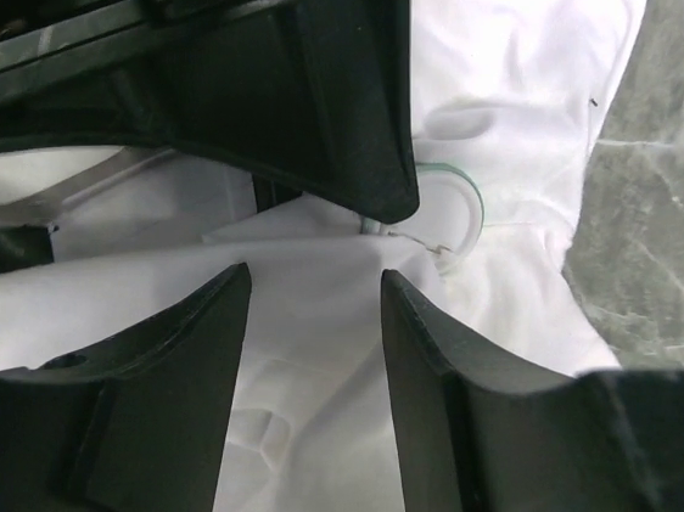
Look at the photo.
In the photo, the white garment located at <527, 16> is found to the right of the gripper.
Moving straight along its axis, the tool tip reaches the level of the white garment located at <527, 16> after 8.0 cm.
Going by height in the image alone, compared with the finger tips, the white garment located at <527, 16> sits higher.
